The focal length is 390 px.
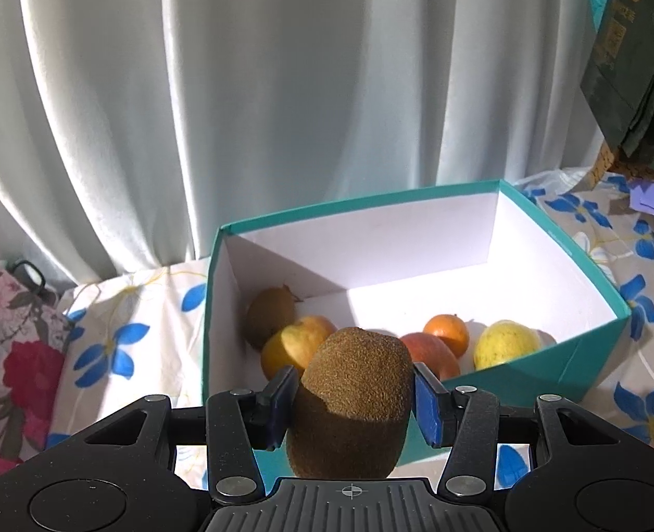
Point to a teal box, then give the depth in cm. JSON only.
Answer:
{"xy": [578, 367], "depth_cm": 22.6}

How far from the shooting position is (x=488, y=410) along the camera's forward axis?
81 mm

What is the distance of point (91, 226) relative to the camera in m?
0.444

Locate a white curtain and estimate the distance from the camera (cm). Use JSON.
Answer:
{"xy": [246, 90], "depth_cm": 38.7}

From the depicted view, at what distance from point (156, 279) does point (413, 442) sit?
0.381 meters

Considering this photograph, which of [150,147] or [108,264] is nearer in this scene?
[150,147]

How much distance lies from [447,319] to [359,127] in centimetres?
27.3

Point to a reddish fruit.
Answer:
(430, 352)

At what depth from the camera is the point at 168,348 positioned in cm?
37.8

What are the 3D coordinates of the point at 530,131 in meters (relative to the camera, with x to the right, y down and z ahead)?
(0.299, -0.203, 0.498)

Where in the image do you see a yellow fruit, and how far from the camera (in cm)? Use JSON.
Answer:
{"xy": [506, 343], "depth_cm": 26.5}

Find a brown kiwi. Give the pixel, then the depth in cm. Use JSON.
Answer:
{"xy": [352, 398], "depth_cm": 11.4}

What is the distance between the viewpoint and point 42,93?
300 millimetres

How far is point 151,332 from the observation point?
0.401 meters

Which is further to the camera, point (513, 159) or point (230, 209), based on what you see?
point (513, 159)

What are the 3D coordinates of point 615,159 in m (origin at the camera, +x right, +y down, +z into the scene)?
(0.348, -0.134, 0.366)

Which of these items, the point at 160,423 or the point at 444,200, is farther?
the point at 444,200

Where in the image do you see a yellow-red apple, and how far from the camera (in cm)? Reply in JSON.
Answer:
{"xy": [297, 349], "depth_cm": 28.1}

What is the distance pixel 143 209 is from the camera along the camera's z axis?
0.434 meters

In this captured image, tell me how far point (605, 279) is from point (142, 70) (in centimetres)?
46.6

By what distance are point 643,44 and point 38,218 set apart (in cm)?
71.7

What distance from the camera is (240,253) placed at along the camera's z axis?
366 millimetres

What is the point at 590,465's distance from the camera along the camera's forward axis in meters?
0.056
